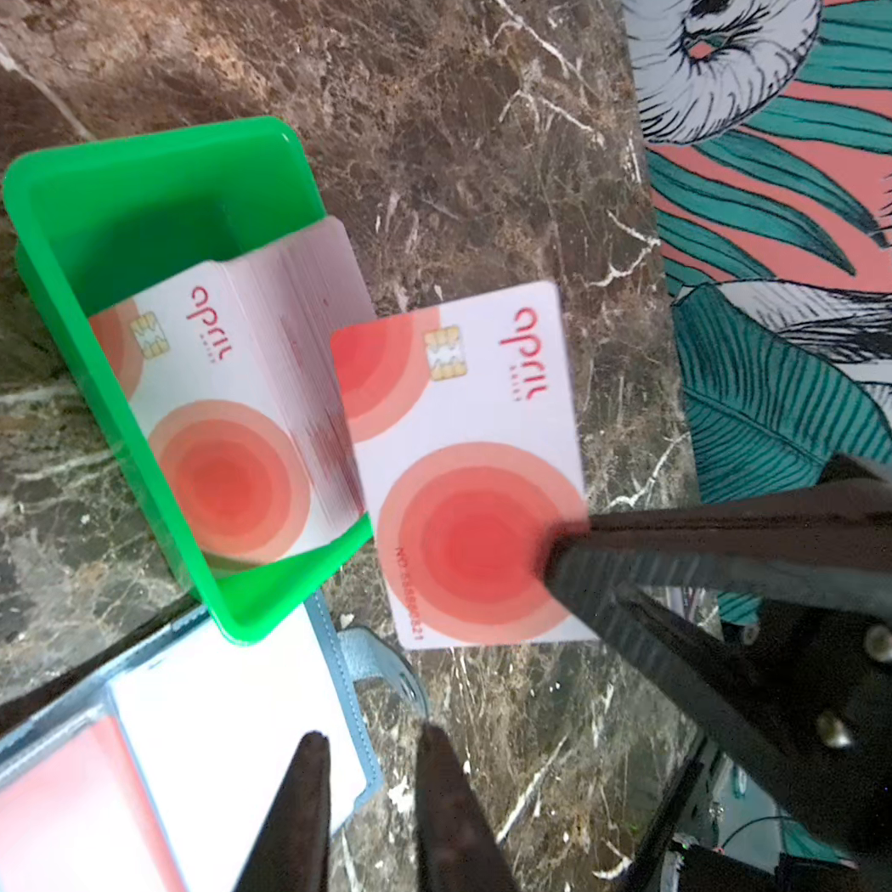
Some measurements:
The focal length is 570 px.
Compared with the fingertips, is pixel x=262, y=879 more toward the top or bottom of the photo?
Bottom
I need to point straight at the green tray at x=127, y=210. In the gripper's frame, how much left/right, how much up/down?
Left: 7.5 centimeters and up: 6.6 centimeters
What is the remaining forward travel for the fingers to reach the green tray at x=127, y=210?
12.6 centimeters
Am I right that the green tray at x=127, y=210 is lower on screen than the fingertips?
No
